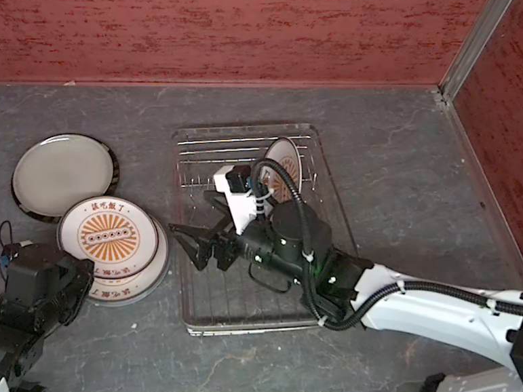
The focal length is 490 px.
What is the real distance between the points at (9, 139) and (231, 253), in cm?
67.1
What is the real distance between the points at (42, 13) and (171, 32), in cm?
29.8
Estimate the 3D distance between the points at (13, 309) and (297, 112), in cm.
80.7
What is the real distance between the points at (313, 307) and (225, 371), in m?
0.289
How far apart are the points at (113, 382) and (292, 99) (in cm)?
75.7
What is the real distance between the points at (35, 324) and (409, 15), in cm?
100.1
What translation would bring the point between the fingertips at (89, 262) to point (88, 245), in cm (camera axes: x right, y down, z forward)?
-0.7, -2.4, 2.2
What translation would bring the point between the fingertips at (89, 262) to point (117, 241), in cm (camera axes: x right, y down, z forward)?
4.0, -2.6, 4.9
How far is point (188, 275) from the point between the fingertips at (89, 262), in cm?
18.4
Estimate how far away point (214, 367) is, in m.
0.819
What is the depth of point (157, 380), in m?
0.808
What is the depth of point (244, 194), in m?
0.664
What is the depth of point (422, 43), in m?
1.192
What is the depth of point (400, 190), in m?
1.054
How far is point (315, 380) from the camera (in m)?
0.809
